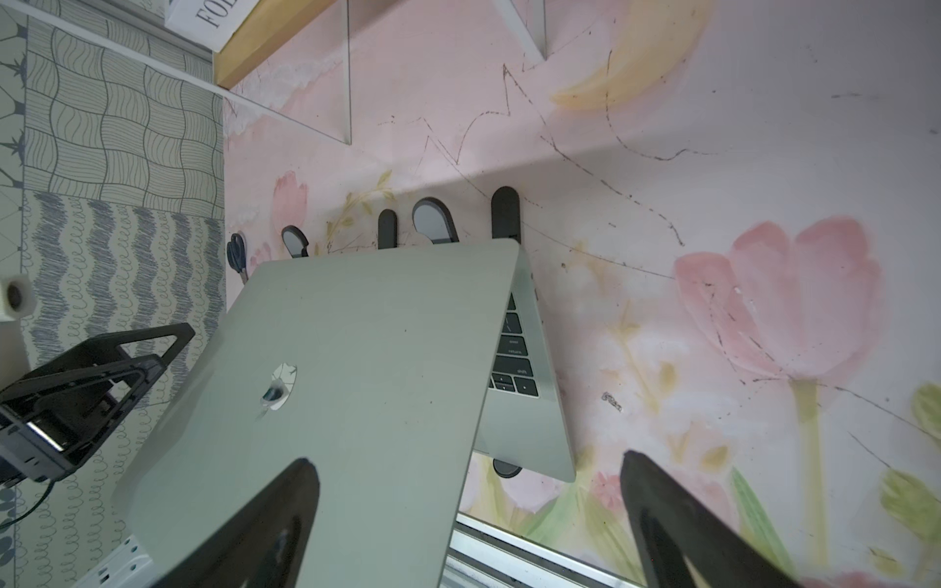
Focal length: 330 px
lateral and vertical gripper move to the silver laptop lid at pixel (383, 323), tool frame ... 5.6 cm to the left; 2.9 cm down.
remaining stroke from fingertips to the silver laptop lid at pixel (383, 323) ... 12.2 cm.
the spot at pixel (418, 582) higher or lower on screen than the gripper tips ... Lower.
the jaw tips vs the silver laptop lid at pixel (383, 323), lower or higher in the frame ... Lower.
